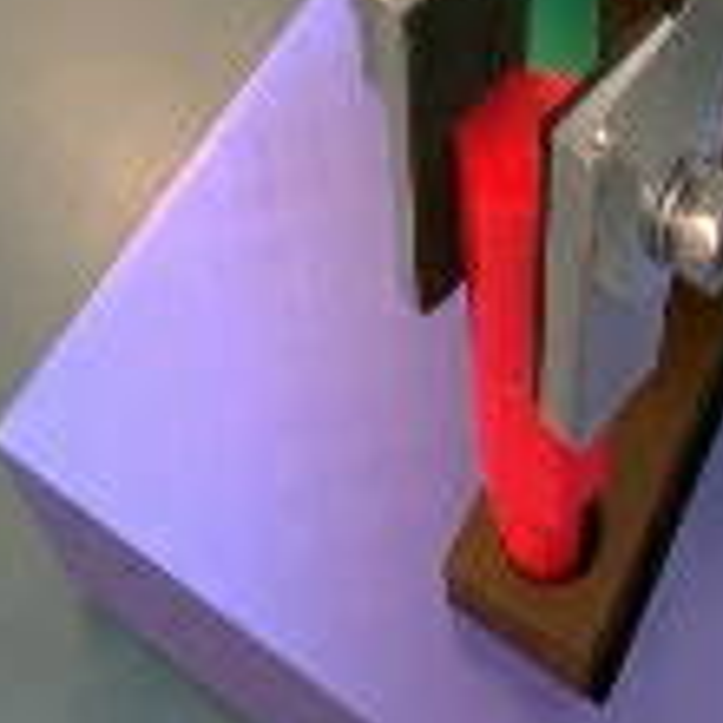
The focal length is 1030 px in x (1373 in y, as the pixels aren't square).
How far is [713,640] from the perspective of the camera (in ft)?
0.599

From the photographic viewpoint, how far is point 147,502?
210 millimetres

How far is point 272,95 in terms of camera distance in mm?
260

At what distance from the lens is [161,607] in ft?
0.731

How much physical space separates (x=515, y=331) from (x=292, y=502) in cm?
6.9

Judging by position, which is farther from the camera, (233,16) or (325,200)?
(233,16)

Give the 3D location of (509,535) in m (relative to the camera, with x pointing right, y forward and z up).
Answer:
(0.026, 0.177, -0.023)

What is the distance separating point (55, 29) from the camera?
0.361 meters

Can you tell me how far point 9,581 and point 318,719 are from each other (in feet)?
0.341

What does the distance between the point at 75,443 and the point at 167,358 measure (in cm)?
2.3

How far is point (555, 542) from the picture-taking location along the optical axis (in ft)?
0.570

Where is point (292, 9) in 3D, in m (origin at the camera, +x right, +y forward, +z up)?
(-0.022, 0.355, 0.086)

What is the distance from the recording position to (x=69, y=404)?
22.3 centimetres

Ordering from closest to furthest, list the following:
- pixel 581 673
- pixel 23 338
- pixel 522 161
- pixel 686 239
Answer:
pixel 686 239, pixel 522 161, pixel 581 673, pixel 23 338

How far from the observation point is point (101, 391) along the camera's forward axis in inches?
8.81

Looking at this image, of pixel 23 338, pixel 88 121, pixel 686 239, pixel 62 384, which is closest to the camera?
pixel 686 239

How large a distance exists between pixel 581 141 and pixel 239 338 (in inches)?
4.66

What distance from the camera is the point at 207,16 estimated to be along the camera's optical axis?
1.173 ft

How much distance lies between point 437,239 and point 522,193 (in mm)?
20

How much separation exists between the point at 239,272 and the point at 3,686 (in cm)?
9.7

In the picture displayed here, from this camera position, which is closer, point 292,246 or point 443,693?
point 443,693

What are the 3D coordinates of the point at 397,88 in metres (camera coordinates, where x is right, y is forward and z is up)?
(0.005, 0.144, 0.028)

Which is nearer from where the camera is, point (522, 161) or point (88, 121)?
point (522, 161)
